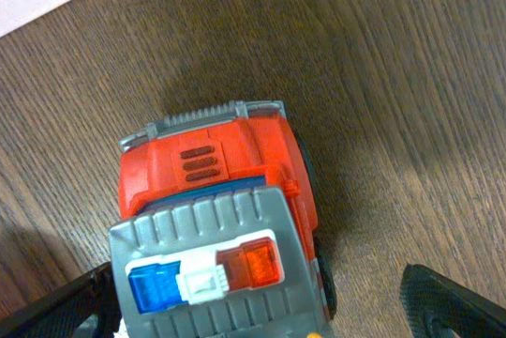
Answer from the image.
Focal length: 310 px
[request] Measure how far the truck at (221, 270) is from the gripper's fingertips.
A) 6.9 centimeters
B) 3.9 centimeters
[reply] B) 3.9 centimeters
